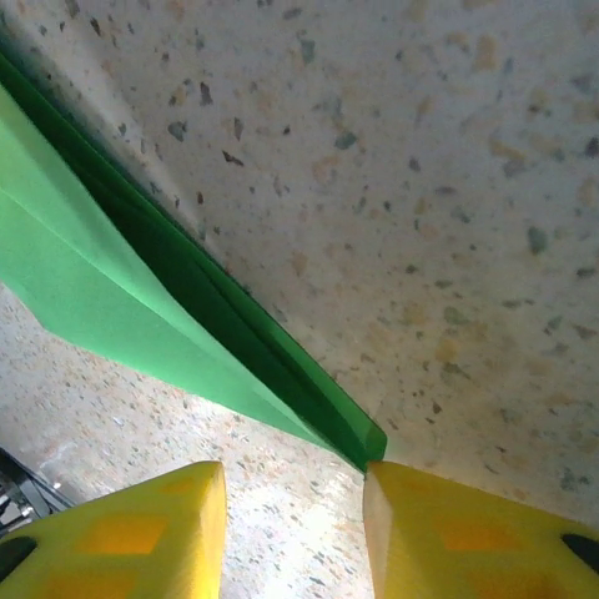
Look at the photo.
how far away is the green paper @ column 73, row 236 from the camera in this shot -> 11.4 centimetres
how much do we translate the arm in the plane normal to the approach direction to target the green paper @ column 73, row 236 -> 5.1 centimetres left; 3.6 centimetres up
